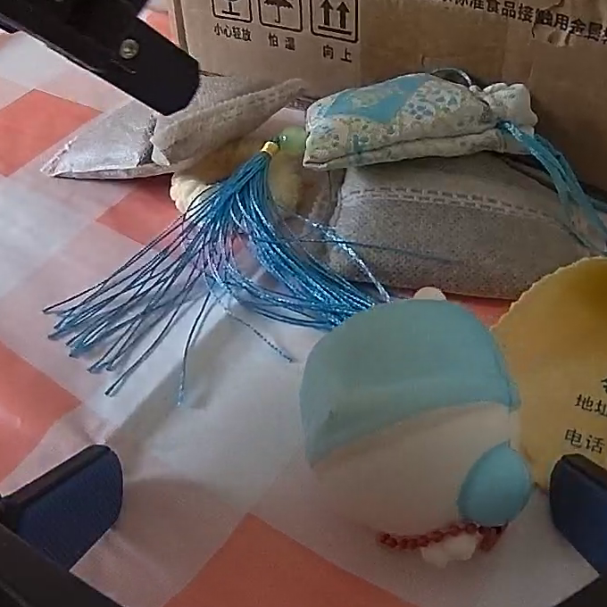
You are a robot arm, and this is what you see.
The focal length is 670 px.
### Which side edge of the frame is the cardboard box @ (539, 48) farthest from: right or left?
left

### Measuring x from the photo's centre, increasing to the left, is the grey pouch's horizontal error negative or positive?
negative

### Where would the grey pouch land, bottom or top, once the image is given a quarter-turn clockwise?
bottom

